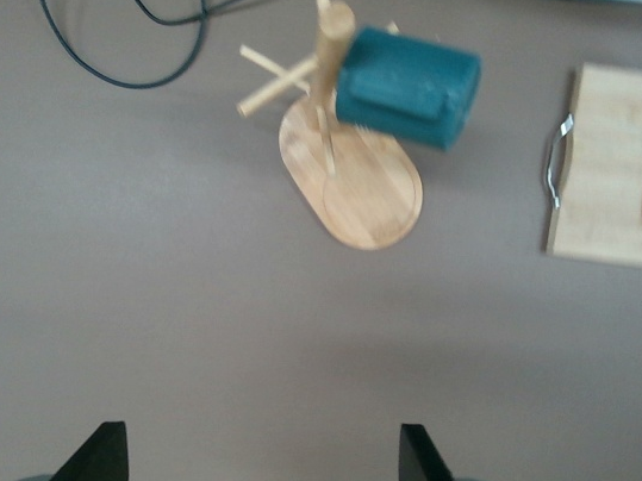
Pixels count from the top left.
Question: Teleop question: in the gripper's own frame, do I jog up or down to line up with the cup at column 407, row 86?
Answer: up

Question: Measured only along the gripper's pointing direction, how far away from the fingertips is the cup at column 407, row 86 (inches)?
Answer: approx. 8 in

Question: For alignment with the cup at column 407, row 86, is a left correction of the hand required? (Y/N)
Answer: N

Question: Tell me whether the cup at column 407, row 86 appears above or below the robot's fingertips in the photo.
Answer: above

